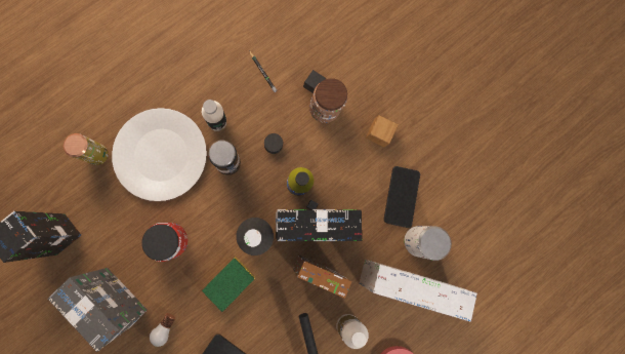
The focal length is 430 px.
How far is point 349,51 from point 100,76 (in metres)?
0.645

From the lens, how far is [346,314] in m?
1.054

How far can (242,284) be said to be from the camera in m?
1.002

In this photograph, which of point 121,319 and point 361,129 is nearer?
point 121,319

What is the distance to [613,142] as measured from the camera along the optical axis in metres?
1.177

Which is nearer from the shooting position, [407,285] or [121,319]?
[121,319]

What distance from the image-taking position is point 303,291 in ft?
3.461

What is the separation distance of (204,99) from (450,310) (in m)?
0.748

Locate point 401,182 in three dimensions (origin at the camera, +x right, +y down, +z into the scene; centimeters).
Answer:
(21.7, 1.2, 110.1)

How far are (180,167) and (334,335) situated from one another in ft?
1.798

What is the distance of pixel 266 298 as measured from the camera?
104.4 centimetres

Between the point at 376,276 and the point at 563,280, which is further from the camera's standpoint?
the point at 563,280

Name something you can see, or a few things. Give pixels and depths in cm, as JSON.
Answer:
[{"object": "cube", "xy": [381, 131], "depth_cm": 106.3}, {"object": "plate", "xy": [159, 154], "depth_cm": 105.0}, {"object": "jar", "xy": [164, 241], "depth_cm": 93.0}]

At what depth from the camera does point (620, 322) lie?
112.6 centimetres

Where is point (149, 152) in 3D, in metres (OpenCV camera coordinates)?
(-0.408, -0.061, 1.048)

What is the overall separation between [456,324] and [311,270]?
42.7cm

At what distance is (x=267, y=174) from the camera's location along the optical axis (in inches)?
42.39

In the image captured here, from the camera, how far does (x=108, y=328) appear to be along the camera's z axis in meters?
0.809
